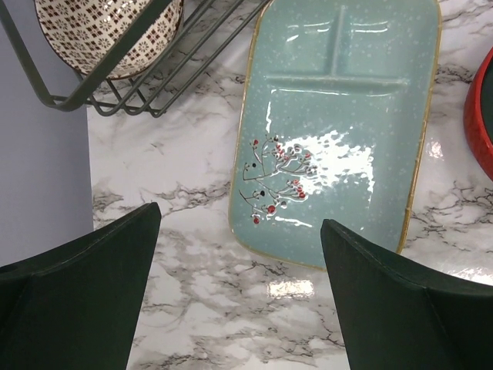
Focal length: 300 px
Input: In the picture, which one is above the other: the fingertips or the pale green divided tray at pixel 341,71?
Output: The pale green divided tray at pixel 341,71
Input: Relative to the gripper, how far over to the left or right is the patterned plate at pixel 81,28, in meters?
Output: 0.136 m to the left
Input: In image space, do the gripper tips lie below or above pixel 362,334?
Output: Above
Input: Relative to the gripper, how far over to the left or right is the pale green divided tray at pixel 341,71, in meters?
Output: 0.081 m to the right
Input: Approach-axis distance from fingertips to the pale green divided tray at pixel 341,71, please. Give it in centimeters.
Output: Around 14.4 cm
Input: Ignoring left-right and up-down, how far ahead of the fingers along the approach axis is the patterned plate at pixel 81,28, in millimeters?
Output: Around 186 mm
